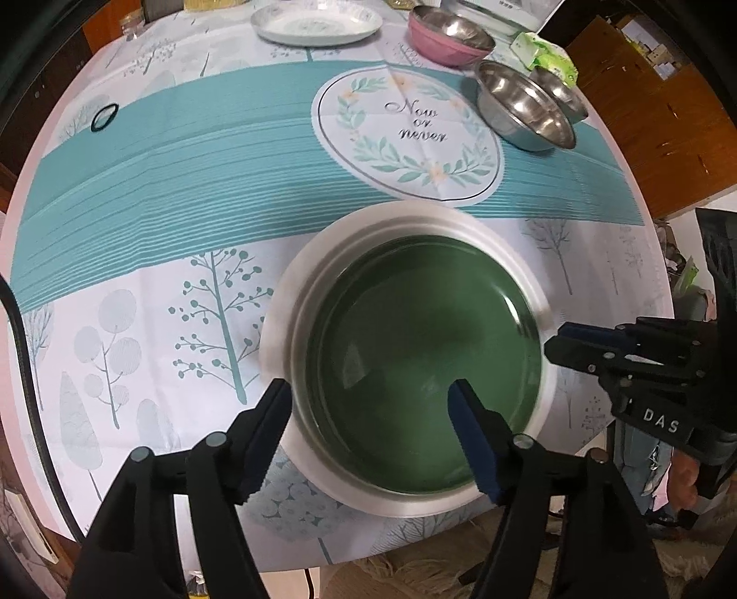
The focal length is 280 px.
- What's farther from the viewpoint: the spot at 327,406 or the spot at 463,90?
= spot at 463,90
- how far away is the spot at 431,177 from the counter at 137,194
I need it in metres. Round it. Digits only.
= 0.25
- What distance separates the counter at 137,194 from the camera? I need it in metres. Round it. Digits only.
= 0.16
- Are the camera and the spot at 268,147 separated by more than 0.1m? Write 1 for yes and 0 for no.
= 1
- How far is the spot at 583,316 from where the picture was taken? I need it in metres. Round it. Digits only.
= 0.24
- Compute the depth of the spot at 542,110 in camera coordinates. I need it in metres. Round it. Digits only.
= 0.25
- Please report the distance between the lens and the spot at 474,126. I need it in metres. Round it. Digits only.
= 0.25
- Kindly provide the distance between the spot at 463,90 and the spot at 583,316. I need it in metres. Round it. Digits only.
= 0.30
